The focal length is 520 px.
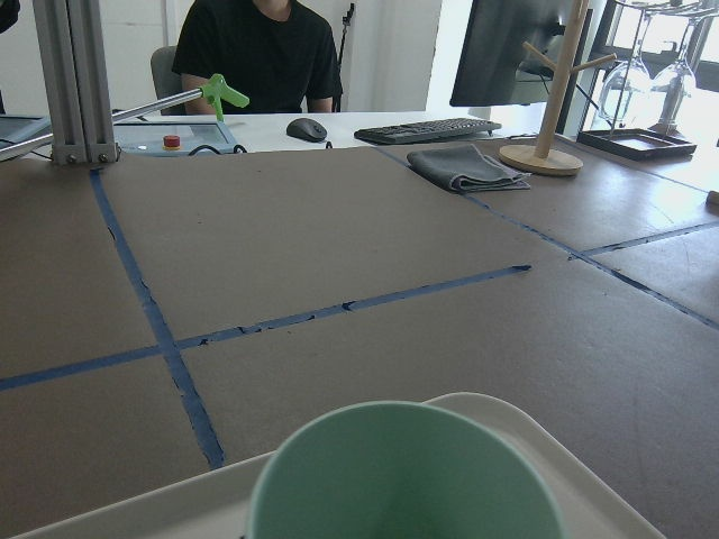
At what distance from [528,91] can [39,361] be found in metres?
1.121

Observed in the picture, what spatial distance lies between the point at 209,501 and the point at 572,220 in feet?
1.718

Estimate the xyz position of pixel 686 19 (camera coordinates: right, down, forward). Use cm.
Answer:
(63.9, -49.5, 101.3)

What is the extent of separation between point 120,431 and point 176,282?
154 millimetres

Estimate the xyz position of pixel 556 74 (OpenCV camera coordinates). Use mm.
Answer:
(285, -287, 757)

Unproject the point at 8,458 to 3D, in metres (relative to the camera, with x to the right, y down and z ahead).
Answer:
(-0.164, 0.087, 0.242)

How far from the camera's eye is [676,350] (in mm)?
383

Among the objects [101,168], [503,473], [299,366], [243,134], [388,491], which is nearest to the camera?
[503,473]

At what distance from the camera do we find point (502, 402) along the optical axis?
290 mm

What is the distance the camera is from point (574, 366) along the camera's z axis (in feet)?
1.158

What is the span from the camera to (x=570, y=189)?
28.55 inches

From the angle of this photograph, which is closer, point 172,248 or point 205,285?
point 205,285

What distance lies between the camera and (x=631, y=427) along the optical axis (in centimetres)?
30.5

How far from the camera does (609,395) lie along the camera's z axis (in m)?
0.330

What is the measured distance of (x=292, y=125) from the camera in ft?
4.074

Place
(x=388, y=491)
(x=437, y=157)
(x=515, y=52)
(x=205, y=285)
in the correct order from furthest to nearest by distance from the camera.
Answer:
(x=515, y=52)
(x=437, y=157)
(x=205, y=285)
(x=388, y=491)

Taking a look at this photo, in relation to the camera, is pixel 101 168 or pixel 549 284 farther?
pixel 101 168

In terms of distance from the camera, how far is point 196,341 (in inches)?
13.18

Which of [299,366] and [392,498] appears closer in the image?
[392,498]

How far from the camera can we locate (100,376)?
298mm

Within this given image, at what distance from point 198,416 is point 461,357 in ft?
0.558

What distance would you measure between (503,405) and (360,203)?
34.7 cm

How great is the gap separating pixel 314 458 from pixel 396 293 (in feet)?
0.831
